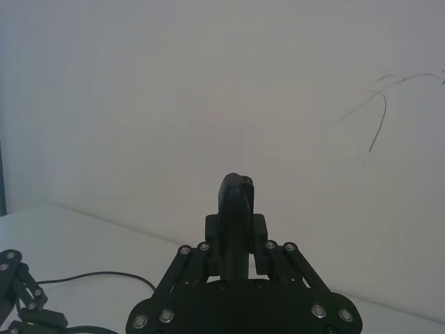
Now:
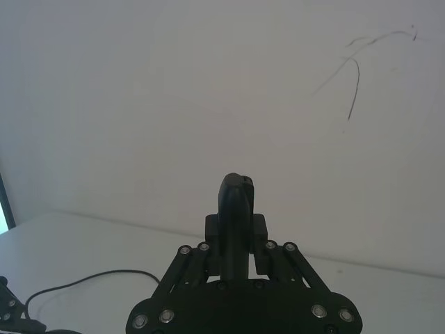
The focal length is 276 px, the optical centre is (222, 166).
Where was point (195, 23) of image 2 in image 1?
[230, 36]
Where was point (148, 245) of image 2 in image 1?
[146, 251]
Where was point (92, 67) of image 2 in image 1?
[118, 64]
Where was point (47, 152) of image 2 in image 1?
[56, 141]
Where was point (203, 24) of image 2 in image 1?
[238, 38]
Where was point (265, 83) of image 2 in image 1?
[291, 105]
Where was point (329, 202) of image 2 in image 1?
[339, 231]
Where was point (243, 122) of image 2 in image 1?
[263, 140]
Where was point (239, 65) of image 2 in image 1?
[268, 83]
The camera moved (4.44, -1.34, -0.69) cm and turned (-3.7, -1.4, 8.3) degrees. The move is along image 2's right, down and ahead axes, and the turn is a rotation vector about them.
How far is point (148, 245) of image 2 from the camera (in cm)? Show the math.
Match in image 1: (146, 251)
Lens distortion: small
Without the rotation = (146, 251) rotated by (3.7, 1.4, -8.3) degrees = (166, 241)
Shift in x = 166 - 148 = 18 px
Pixels from centre = 166 - 222 = -56 px
Depth = (focal length * move right - pixels from centre * move ahead) / shift = (276 * 4.44 - (-56) * (-0.69)) / 18 = (1225.44 - 38.64) / 18 = 1186.8 / 18 = 65.9 cm
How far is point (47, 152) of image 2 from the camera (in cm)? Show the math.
Match in image 1: (56, 141)
Lens distortion: small
Without the rotation = (56, 141) rotated by (3.7, 1.4, -8.3) degrees = (61, 147)
Shift in x = 61 - 47 = 14 px
Pixels from centre = 61 - 222 = -161 px
Depth = (focal length * move right - pixels from centre * move ahead) / shift = (276 * 4.44 - (-161) * (-0.69)) / 14 = (1225.44 - 111.09) / 14 = 1114.35 / 14 = 79.6 cm
